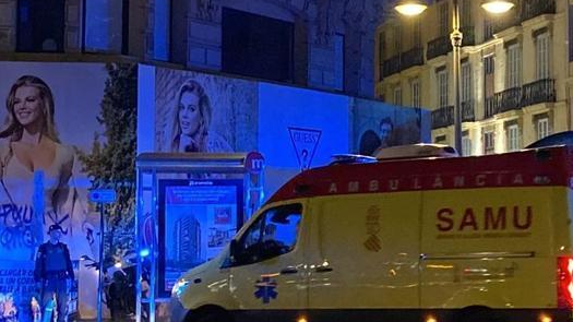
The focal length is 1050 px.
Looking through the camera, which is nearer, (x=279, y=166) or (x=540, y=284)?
(x=540, y=284)

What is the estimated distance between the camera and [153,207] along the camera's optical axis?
18.4 meters

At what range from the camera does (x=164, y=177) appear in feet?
60.0

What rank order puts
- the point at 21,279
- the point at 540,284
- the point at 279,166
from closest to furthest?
the point at 540,284, the point at 21,279, the point at 279,166

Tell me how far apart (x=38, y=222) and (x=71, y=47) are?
12.3 ft

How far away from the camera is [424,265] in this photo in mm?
13178

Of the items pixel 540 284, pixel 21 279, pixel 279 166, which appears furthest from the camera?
pixel 279 166

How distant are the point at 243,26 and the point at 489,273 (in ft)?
42.8

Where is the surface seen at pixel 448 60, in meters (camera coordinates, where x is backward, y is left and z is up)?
(-49.54, -7.62, 4.74)

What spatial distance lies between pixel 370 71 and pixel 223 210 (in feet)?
33.9

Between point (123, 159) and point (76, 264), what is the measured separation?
88.3 inches

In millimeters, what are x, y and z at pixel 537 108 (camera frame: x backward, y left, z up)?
(-41196, -9911, 2079)

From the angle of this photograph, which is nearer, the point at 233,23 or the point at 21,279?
the point at 21,279

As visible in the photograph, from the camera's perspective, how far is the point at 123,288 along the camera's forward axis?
2077 cm

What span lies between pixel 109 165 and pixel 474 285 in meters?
10.1

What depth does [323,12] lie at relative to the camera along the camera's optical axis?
2602 centimetres

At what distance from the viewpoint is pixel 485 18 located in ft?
152

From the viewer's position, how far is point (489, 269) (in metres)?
12.7

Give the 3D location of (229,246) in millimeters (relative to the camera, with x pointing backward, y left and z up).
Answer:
(-14659, 784, -1180)

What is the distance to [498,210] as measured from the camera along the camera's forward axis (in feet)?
42.0

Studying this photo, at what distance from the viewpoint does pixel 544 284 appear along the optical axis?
12456 millimetres

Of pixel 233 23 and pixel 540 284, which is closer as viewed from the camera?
pixel 540 284

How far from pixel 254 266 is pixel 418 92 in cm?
3943
